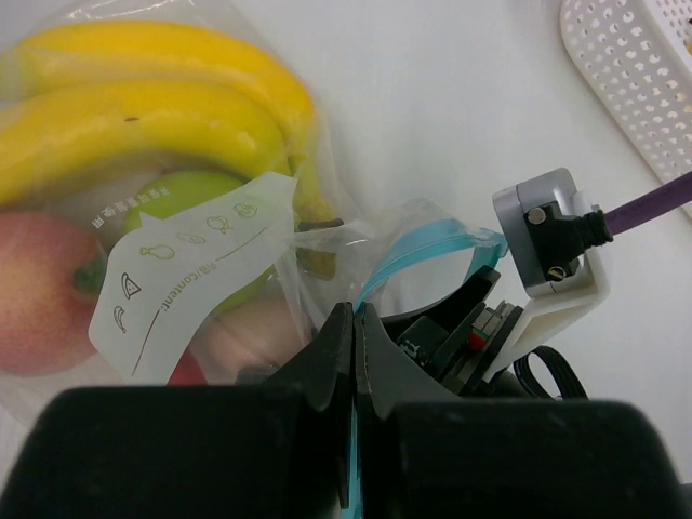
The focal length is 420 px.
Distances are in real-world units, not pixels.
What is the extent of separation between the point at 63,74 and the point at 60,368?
14.4 cm

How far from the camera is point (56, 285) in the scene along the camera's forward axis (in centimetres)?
19.8

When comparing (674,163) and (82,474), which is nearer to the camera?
(82,474)

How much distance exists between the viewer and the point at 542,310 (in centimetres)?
14.5

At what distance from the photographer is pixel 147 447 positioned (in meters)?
0.031

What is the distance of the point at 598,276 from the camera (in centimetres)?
13.3

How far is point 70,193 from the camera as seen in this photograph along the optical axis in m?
0.206

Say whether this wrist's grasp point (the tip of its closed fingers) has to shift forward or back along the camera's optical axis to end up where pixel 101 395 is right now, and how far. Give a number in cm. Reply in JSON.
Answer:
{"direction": "back", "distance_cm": 11.6}

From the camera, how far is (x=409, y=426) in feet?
0.106

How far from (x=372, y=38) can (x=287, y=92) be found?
94mm

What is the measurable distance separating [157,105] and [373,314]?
157 mm

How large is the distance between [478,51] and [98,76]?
263 mm

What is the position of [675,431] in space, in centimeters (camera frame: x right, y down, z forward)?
(28.6, 15.2, 36.9)

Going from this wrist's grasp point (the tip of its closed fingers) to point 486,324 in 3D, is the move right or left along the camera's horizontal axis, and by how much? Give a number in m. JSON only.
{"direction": "right", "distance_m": 0.050}

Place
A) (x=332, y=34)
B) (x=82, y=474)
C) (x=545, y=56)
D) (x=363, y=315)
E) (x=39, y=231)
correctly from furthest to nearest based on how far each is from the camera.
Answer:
(x=545, y=56), (x=332, y=34), (x=39, y=231), (x=363, y=315), (x=82, y=474)

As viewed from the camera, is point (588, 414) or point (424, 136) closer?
point (588, 414)

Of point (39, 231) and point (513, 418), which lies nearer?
point (513, 418)

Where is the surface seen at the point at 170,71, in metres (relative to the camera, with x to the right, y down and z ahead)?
(-0.093, -0.097, 0.215)

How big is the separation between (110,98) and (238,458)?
0.730 feet

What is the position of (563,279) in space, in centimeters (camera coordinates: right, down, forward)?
(7.0, 0.6, 13.8)

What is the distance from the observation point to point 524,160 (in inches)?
13.07

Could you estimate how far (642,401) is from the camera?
35.8cm

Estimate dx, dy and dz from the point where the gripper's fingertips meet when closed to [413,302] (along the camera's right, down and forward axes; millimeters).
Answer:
(42, 10, 144)

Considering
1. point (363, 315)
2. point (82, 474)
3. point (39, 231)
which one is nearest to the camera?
point (82, 474)

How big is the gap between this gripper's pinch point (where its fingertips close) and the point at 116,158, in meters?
0.148

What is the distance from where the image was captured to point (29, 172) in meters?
0.193

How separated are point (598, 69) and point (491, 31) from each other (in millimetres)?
92
